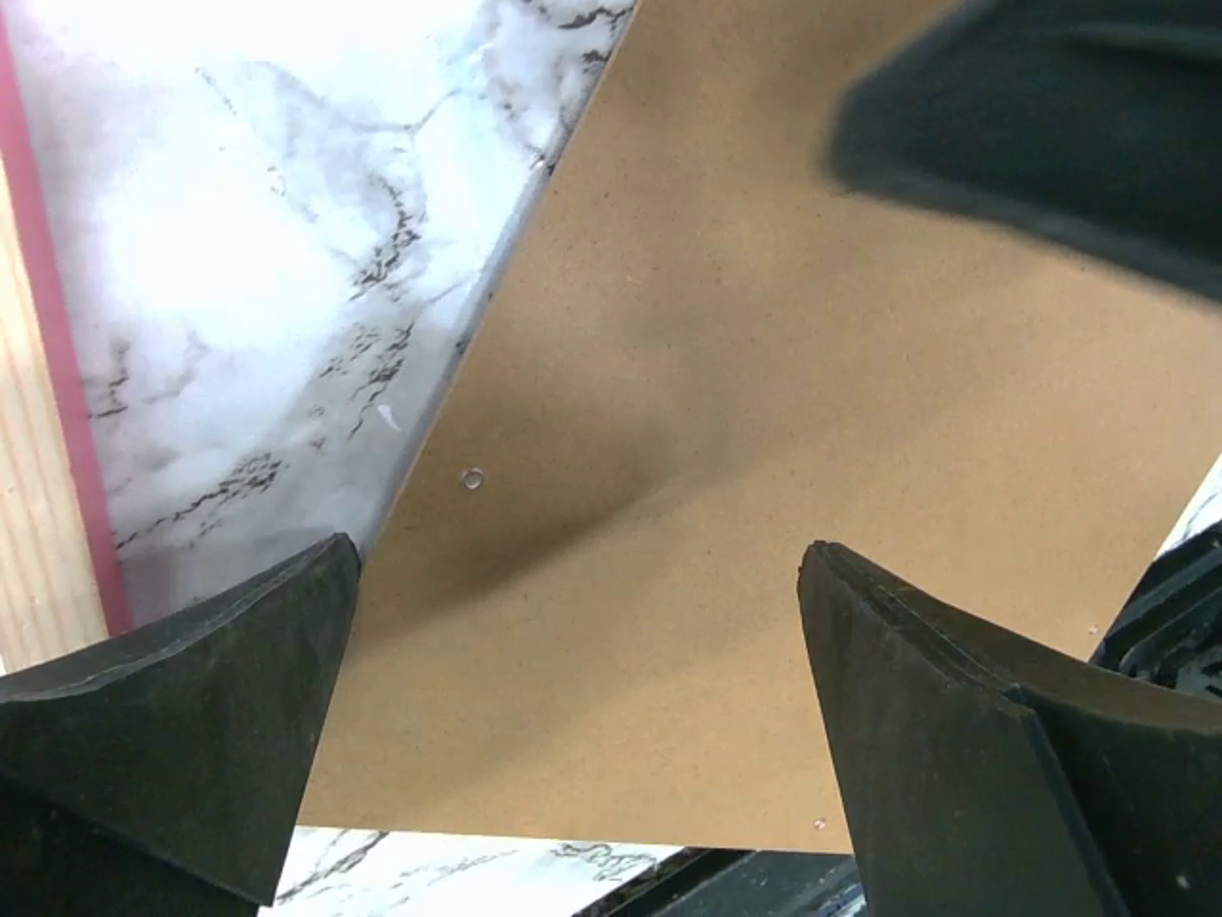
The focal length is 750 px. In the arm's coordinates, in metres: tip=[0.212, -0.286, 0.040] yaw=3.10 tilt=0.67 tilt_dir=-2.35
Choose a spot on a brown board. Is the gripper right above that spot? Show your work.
Brown board: at (739, 362)
Going straight down, the gripper lands at: (538, 515)
Gap right in the picture ≈ 0.052 m
Gap up in the picture ≈ 0.029 m
Picture right, in the arm's axes = (cos(yaw), sin(yaw)) = (cos(3.10), sin(3.10)) = (-0.999, 0.042)
Picture up, in the arm's axes = (-sin(yaw), cos(yaw)) = (-0.042, -0.999)
Move = gap right × picture right + gap up × picture up = 0.052 × (-0.999, 0.042) + 0.029 × (-0.042, -0.999) = (-0.053, -0.027) m
New position = tip + move = (0.212, -0.286) + (-0.053, -0.027) = (0.159, -0.313) m
Length of the move = √((-0.053)² + (-0.027)²) = 0.059 m
Lined up (within 0.02 m)? 0.059 ≥ 0.02, so no
